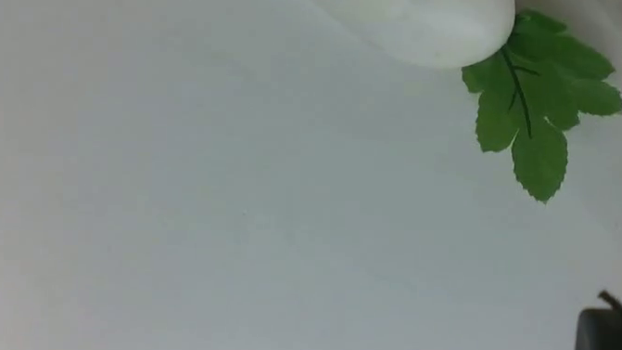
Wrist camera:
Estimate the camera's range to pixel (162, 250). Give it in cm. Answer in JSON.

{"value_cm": 31.6}

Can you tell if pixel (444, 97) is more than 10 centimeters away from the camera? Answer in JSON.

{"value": true}

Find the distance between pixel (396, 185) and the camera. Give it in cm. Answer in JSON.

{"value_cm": 32.2}

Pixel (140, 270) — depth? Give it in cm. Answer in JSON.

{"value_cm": 31.6}

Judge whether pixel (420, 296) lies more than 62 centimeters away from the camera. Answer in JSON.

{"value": false}

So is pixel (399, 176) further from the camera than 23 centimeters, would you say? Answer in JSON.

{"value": true}

